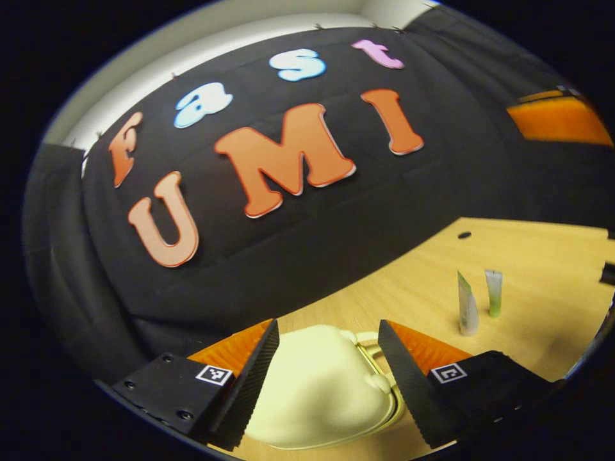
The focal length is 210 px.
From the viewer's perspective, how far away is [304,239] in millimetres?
672

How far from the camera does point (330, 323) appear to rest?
56.8cm

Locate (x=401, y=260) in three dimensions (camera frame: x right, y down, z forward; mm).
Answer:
(371, 134, 739)

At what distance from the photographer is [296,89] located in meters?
0.556

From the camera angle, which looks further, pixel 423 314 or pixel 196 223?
pixel 196 223

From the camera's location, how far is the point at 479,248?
0.506 meters

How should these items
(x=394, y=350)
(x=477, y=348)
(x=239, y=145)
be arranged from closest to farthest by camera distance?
(x=394, y=350) → (x=477, y=348) → (x=239, y=145)

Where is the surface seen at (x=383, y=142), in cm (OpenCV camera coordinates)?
(26.1, -35.8, 62.9)

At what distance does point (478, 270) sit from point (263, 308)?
742 mm

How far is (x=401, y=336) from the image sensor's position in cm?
10.4

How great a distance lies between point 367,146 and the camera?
627 mm

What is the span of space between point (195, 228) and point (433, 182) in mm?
899

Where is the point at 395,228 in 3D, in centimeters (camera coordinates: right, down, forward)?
(32.4, -0.8, 70.7)

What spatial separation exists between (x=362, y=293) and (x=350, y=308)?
8.3cm

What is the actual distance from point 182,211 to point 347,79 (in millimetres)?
797

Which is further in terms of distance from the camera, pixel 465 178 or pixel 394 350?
pixel 465 178

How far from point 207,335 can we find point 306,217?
2.327 feet

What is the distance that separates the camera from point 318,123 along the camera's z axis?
1.923 feet

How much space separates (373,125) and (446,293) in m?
0.658

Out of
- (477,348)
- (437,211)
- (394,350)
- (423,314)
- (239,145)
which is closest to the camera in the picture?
(394,350)

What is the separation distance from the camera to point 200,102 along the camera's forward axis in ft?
1.764

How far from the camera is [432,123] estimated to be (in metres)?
0.626
